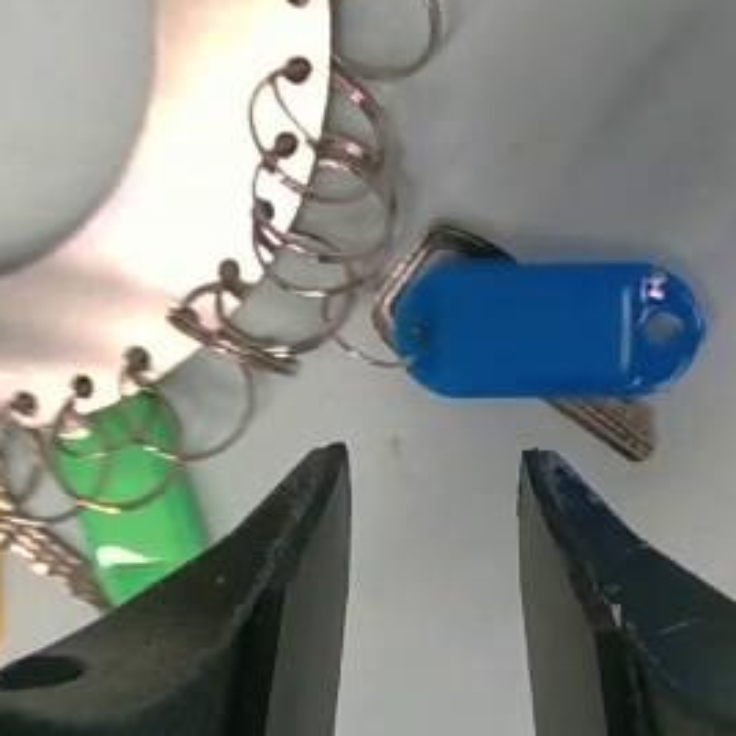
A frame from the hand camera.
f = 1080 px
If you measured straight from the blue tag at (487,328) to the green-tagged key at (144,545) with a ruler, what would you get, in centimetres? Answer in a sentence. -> The actual distance between the blue tag at (487,328) and the green-tagged key at (144,545) is close to 7.8 centimetres.
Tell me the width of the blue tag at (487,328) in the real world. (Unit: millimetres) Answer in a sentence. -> Width-wise, the blue tag at (487,328) comes in at 22 millimetres.
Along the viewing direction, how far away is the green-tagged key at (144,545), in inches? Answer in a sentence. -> In camera coordinates, the green-tagged key at (144,545) has a depth of 7.9 inches.
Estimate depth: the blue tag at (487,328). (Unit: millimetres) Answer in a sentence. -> The blue tag at (487,328) appears at a camera distance of 176 millimetres.
